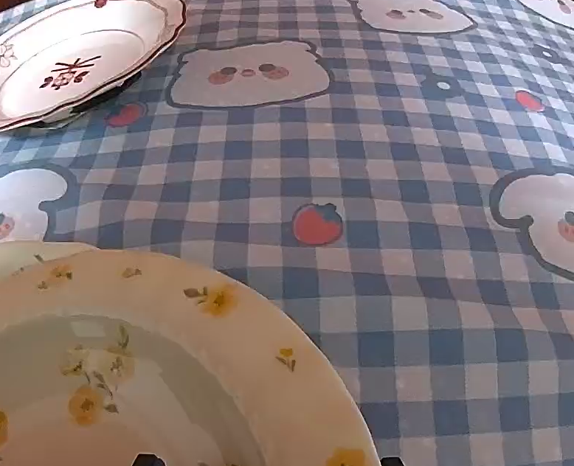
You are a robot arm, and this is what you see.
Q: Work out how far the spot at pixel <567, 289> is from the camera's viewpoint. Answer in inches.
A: 7.5
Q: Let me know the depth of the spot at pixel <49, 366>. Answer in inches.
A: 5.0
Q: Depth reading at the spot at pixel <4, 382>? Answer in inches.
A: 4.9
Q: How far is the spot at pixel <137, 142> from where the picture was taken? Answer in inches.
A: 9.7
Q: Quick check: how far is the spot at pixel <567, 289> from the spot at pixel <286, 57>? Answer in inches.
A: 8.6
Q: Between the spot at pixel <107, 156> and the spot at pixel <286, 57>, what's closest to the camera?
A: spot at pixel <107, 156>
